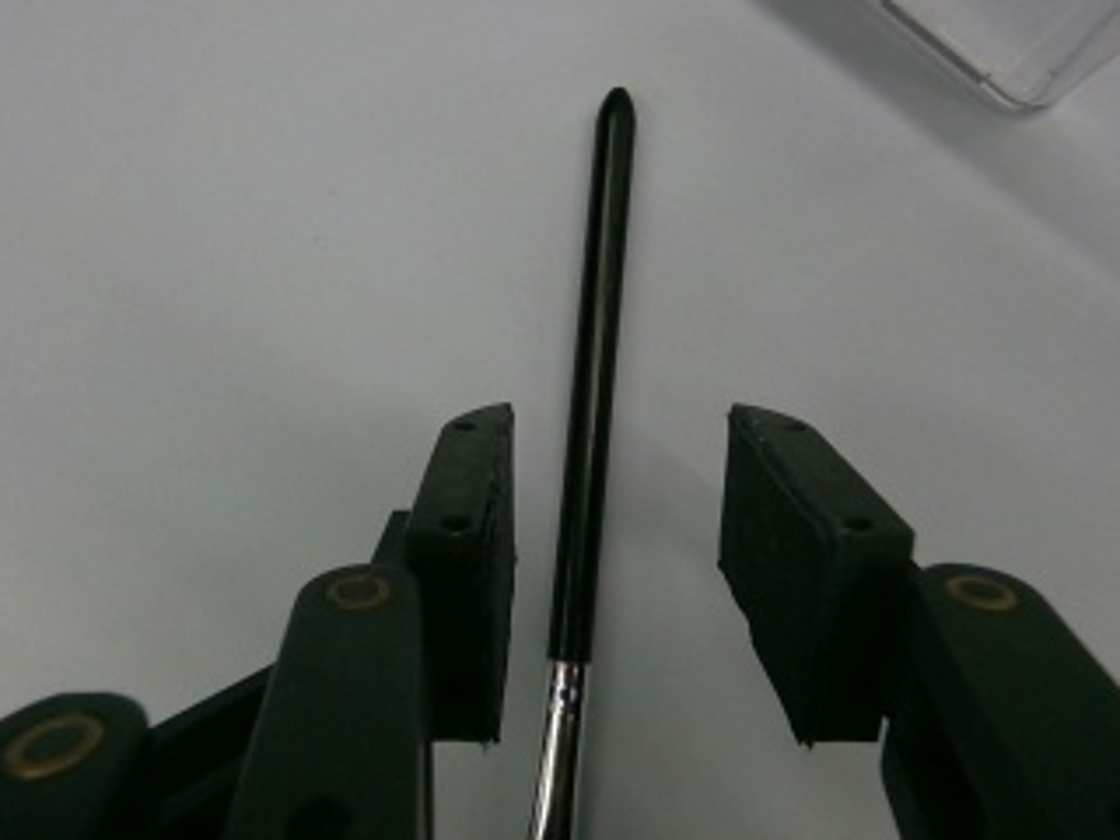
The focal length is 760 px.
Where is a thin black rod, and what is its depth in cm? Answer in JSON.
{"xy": [575, 600], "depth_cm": 13.0}
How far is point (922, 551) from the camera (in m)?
0.134
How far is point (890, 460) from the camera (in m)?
0.136
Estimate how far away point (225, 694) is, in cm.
6.8
